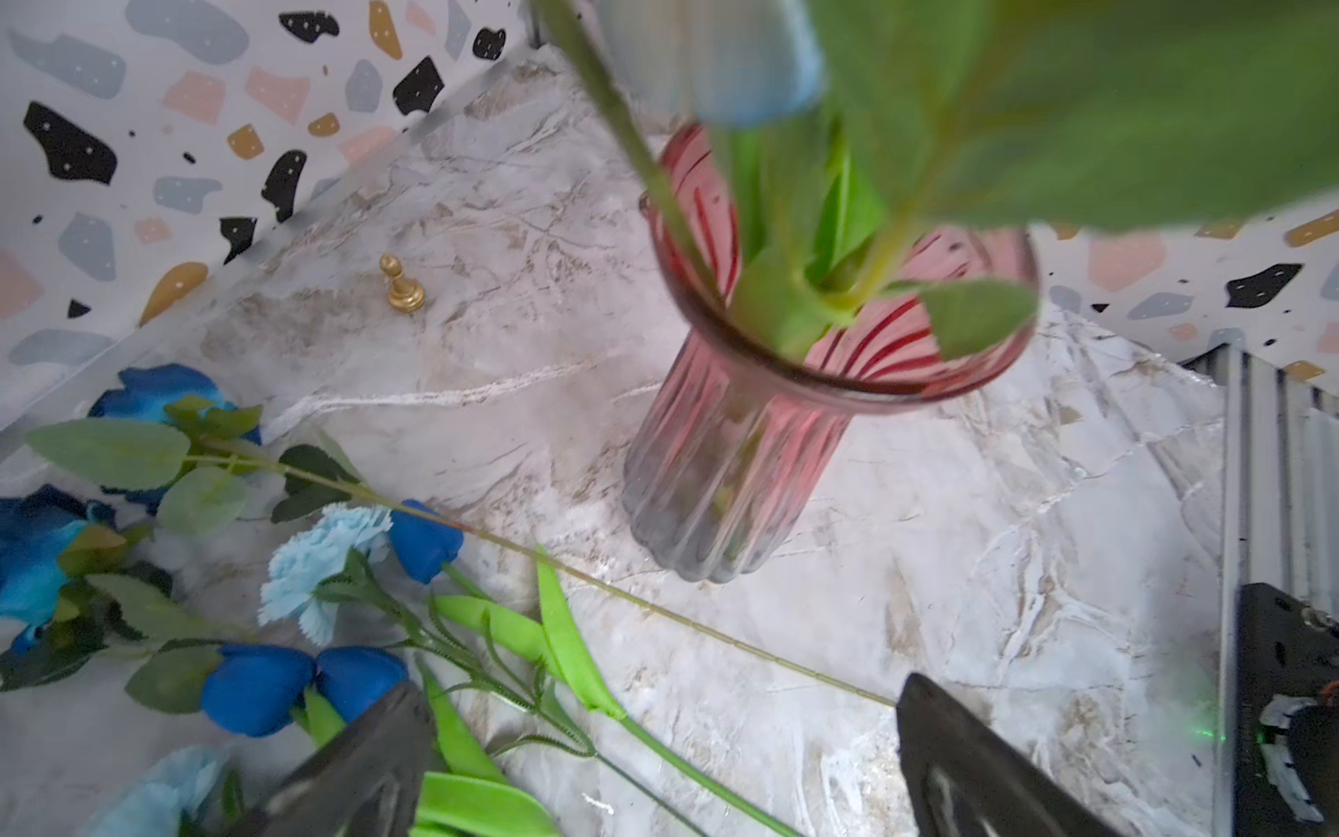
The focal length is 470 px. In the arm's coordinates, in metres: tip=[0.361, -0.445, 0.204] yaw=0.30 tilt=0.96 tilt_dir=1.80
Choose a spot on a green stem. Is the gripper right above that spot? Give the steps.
Green stem: pixel (644, 736)
Spot straight below the gripper: (627, 698)
Error right in the picture ≈ 0.008 m
Error up in the picture ≈ -0.017 m
Picture right, in the arm's axes = (cos(yaw), sin(yaw)) = (cos(0.30), sin(0.30)) = (0.955, 0.296)
Picture up, in the arm's axes = (-sin(yaw), cos(yaw)) = (-0.296, 0.955)
Move = error right × picture right + error up × picture up = 0.008 × (0.955, 0.296) + (-0.017) × (-0.296, 0.955) = (0.013, -0.014) m
New position = tip + move = (0.361, -0.445) + (0.013, -0.014) = (0.374, -0.459) m
Length of the move = √(0.013² + (-0.014)²) = 0.019 m
Lined up (within 0.02 m)? 0.019 < 0.02, so yes
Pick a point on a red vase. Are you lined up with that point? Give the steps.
Red vase: pixel (746, 423)
Spot straight below the gripper: (627, 698)
Error right in the picture ≈ 0.031 m
Error up in the picture ≈ 0.076 m
Picture right, in the arm's axes = (cos(yaw), sin(yaw)) = (cos(0.30), sin(0.30)) = (0.955, 0.296)
Picture up, in the arm's axes = (-sin(yaw), cos(yaw)) = (-0.296, 0.955)
Move = error right × picture right + error up × picture up = 0.031 × (0.955, 0.296) + 0.076 × (-0.296, 0.955) = (0.007, 0.082) m
New position = tip + move = (0.361, -0.445) + (0.007, 0.082) = (0.368, -0.363) m
Length of the move = √(0.007² + 0.082²) = 0.082 m
Lined up (within 0.02 m)? 0.082 ≥ 0.02, so no
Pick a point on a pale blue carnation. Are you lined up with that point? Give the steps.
Pale blue carnation: pixel (309, 559)
Spot straight below the gripper: (627, 698)
Error right in the picture ≈ -0.156 m
Error up in the picture ≈ 0.055 m
Picture right, in the arm's axes = (cos(yaw), sin(yaw)) = (cos(0.30), sin(0.30)) = (0.955, 0.296)
Picture up, in the arm's axes = (-sin(yaw), cos(yaw)) = (-0.296, 0.955)
Move = error right × picture right + error up × picture up = -0.156 × (0.955, 0.296) + 0.055 × (-0.296, 0.955) = (-0.165, 0.006) m
New position = tip + move = (0.361, -0.445) + (-0.165, 0.006) = (0.196, -0.439) m
Length of the move = √((-0.165)² + 0.006²) = 0.165 m
Lined up (within 0.02 m)? 0.165 ≥ 0.02, so no
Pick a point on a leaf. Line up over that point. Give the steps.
Leaf: pixel (202, 503)
Spot straight below the gripper: (627, 698)
Error right in the picture ≈ -0.224 m
Error up in the picture ≈ 0.085 m
Picture right, in the arm's axes = (cos(yaw), sin(yaw)) = (cos(0.30), sin(0.30)) = (0.955, 0.296)
Picture up, in the arm's axes = (-sin(yaw), cos(yaw)) = (-0.296, 0.955)
Move = error right × picture right + error up × picture up = -0.224 × (0.955, 0.296) + 0.085 × (-0.296, 0.955) = (-0.239, 0.015) m
New position = tip + move = (0.361, -0.445) + (-0.239, 0.015) = (0.122, -0.430) m
Length of the move = √((-0.239)² + 0.015²) = 0.239 m
Lined up to begin with (within 0.02 m)? 0.239 ≥ 0.02, so no
